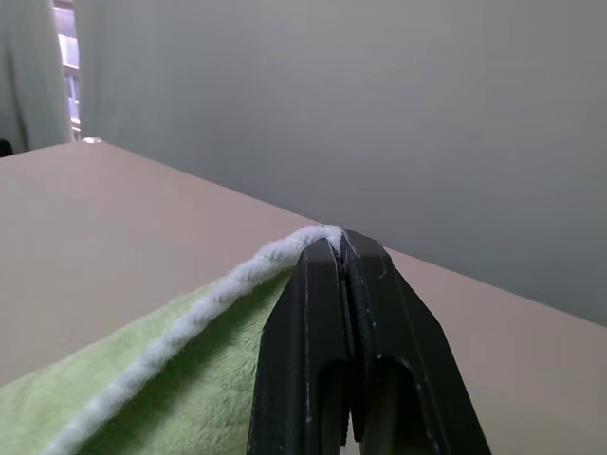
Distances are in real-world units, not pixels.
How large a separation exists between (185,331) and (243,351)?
0.051 feet

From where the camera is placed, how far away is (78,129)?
4.097 feet

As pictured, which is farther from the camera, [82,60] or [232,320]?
[82,60]

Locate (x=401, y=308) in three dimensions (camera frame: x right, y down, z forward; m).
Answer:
(0.018, 0.015, 0.067)

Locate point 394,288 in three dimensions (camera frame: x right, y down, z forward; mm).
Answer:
(18, 12, 72)

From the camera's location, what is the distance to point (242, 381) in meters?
0.092

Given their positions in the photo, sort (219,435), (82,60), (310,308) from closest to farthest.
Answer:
(310,308), (219,435), (82,60)

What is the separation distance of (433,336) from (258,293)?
4.6 centimetres

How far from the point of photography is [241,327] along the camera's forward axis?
0.095 m

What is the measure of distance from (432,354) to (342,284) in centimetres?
2.3

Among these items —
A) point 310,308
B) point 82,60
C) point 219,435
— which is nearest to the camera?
point 310,308

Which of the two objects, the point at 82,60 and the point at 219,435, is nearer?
the point at 219,435

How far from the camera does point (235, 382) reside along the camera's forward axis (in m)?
0.092

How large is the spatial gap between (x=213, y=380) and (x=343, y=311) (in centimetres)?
4.4

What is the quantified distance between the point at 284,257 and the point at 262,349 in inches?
1.16

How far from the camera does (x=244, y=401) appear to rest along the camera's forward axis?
0.091 m

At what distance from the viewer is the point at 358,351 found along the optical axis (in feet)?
0.214

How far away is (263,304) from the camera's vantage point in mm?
95

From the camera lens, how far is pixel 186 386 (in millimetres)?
95

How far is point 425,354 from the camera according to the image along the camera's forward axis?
0.062 metres

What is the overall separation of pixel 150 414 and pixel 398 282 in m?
0.074

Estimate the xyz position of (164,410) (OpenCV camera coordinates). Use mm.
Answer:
(-36, 48, 96)
